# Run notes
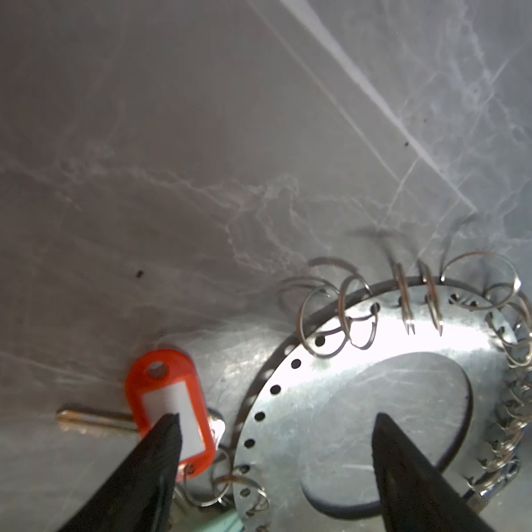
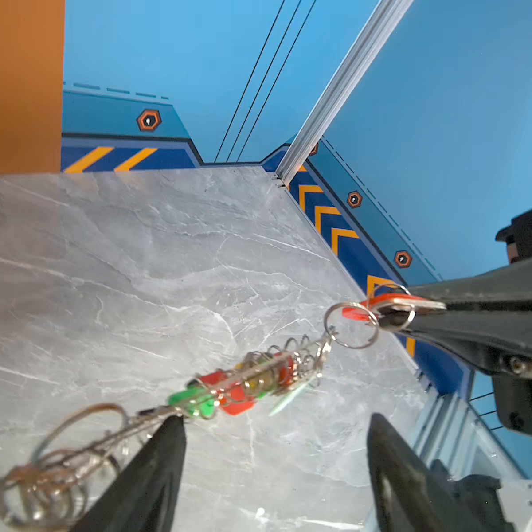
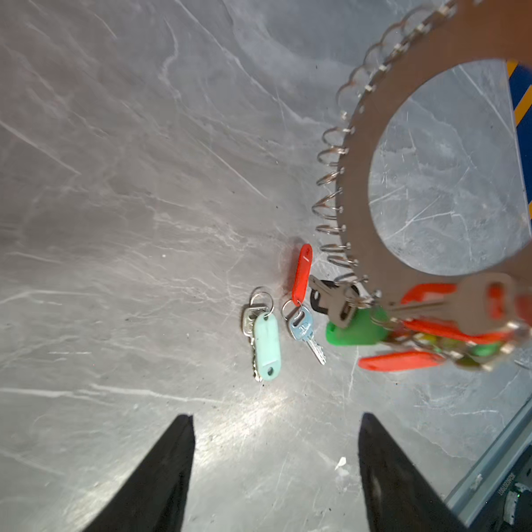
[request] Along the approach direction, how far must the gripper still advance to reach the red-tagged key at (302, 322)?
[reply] 13.9 centimetres
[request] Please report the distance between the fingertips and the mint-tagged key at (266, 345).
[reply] 13.5 centimetres
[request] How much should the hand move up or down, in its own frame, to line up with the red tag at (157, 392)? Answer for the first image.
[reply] 0.9 centimetres up
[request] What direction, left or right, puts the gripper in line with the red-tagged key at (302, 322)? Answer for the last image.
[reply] right
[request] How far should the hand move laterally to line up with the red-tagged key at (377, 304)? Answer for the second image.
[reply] 4.0 centimetres right
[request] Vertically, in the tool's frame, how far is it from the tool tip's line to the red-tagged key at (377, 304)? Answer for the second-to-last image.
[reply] 2.1 centimetres up
